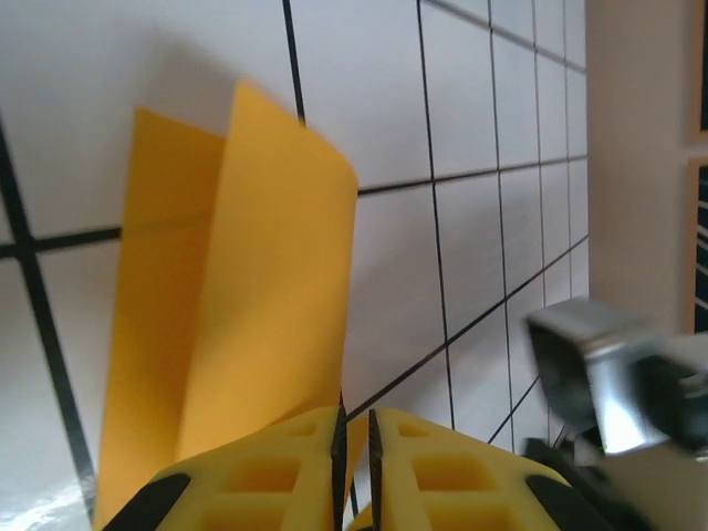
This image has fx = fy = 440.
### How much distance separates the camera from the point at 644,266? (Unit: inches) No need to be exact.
Roughly 23 inches from the viewpoint.

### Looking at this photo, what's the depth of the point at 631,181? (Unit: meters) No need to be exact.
0.57 meters from the camera.

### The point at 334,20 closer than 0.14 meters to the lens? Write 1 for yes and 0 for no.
0

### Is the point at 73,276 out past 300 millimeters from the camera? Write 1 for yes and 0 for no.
0

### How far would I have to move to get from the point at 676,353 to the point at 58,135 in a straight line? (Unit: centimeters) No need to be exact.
Roughly 18 centimeters in a straight line.

